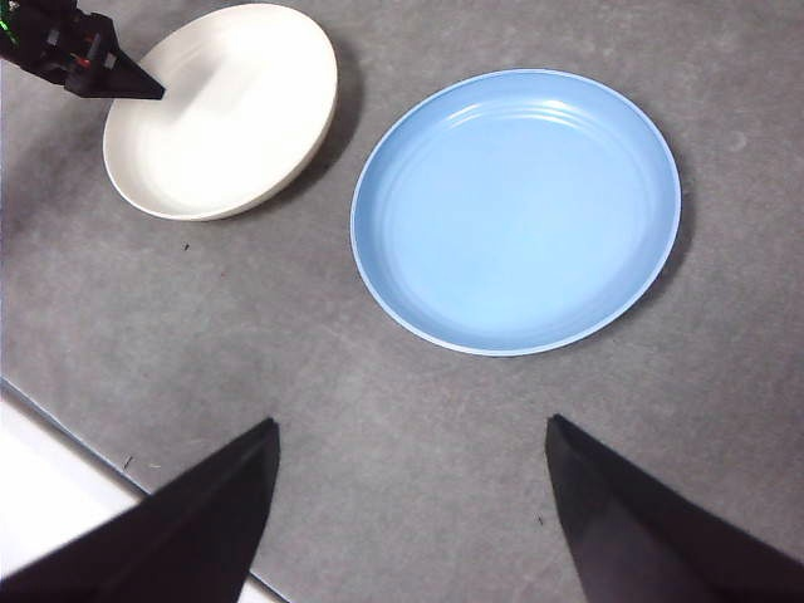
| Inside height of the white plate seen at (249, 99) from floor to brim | 2.2 centimetres |
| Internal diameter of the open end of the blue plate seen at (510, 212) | 18.3 centimetres |
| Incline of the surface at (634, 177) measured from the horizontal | 26° |
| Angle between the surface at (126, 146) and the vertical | 52° |
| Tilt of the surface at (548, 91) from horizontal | 38° |
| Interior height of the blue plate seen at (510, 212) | 2.0 centimetres |
